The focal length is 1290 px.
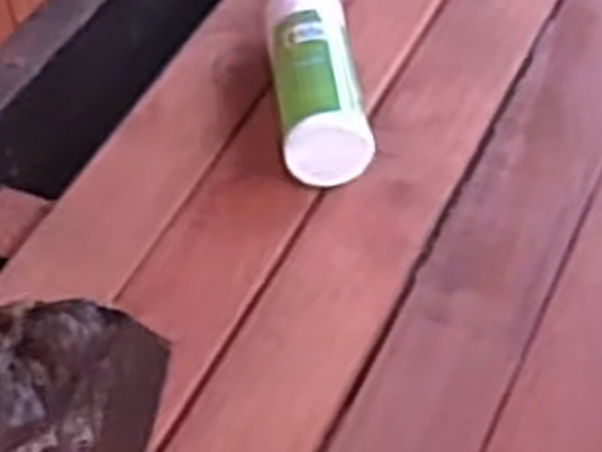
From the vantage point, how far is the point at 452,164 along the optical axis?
3.211 feet

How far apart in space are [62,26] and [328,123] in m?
0.210

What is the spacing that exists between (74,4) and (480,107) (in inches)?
12.88

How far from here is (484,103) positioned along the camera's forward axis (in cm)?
102.5

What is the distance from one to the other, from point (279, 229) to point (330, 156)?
0.215 feet

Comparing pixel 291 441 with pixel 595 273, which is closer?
pixel 291 441

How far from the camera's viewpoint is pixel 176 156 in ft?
3.288

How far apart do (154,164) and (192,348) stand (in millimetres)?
185

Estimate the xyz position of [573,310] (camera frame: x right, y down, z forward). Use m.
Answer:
(0.184, 0.057, 0.880)

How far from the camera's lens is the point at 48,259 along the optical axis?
0.935 meters

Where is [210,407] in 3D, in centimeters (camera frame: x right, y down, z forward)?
(-5.9, 11.7, 83.7)

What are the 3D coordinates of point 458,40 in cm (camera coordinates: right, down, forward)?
(13.2, -15.6, 108.1)

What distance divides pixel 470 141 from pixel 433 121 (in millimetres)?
36

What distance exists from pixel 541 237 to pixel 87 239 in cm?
32.9

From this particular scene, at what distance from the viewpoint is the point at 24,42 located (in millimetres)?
929

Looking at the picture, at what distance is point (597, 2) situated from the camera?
1.117 metres

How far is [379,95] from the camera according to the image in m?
1.036

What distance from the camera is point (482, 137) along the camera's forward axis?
3.270 feet

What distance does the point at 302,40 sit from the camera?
1.000m
